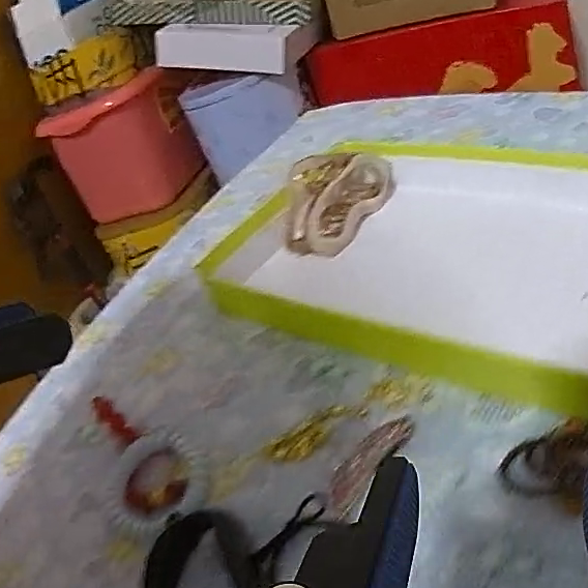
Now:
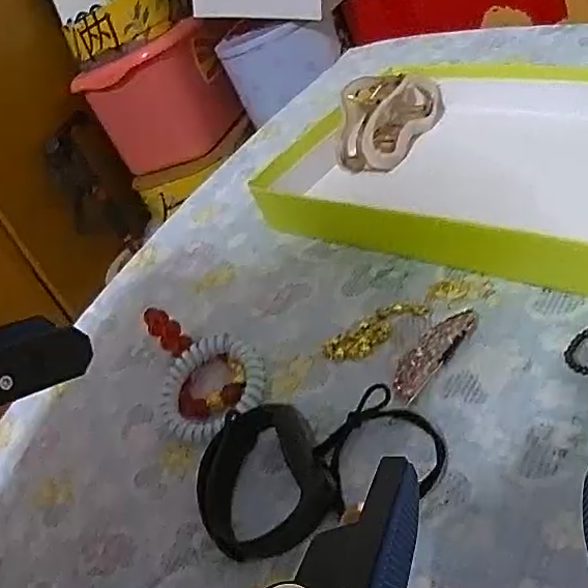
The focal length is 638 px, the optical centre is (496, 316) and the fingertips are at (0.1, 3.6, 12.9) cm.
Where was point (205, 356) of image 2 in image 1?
[150, 449]
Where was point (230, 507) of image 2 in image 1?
out of view
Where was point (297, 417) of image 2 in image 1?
[236, 521]
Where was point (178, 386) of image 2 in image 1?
[125, 478]
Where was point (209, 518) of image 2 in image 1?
out of view
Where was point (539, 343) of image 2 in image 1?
[475, 455]
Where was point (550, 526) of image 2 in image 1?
out of view
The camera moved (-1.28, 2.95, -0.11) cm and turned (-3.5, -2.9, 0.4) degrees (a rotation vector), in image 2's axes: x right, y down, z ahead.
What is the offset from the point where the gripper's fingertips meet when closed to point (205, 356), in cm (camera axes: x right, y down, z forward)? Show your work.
Match in image 1: (150, 449)
Lens distortion: too large to triangulate
Depth ≈ 28.4 cm
Right of the camera ≈ -14.0 cm
Down from the camera ≈ 1.9 cm
Offset = (right, down, depth) - fingertips = (-14.0, 1.9, 28.4) - (0.1, 3.6, 12.9) = (-14.1, -1.7, 15.5) cm
Would closing now pinch that exact spot? no
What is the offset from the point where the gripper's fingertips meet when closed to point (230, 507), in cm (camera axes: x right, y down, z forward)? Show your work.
Match in image 1: out of view, so can't triangulate
Depth ≈ 22.9 cm
Right of the camera ≈ -10.6 cm
Down from the camera ≈ 7.6 cm
Offset = (right, down, depth) - fingertips = (-10.6, 7.6, 22.9) - (0.1, 3.6, 12.9) = (-10.7, 4.0, 10.0) cm
Would closing now pinch that exact spot? no
